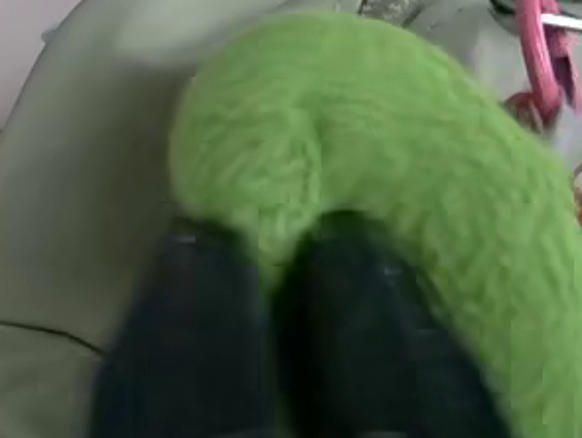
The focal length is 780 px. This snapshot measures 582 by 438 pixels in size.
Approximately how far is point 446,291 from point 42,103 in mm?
64

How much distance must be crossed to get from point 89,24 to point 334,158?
4.7 centimetres

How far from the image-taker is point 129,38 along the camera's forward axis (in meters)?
0.11

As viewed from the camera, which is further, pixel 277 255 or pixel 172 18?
pixel 172 18

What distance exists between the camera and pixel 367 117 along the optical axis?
89 millimetres

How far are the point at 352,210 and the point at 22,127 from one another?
0.180ft

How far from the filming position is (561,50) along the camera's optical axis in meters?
0.13

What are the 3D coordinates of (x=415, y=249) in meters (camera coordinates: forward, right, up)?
(0.088, 0.013, -0.003)

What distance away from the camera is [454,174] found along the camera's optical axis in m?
0.09

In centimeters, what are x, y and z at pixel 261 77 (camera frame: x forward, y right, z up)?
(8.8, -0.3, 1.6)

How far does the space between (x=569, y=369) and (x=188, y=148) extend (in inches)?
1.84

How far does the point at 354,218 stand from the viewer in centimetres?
8.8

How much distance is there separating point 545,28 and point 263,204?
0.07 metres

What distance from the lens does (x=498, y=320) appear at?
0.285 ft

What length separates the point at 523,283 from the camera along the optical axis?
8.7 centimetres

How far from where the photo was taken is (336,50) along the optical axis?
9.1 cm

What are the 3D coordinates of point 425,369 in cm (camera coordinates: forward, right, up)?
(7.1, 1.1, -1.3)

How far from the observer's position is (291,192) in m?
0.08
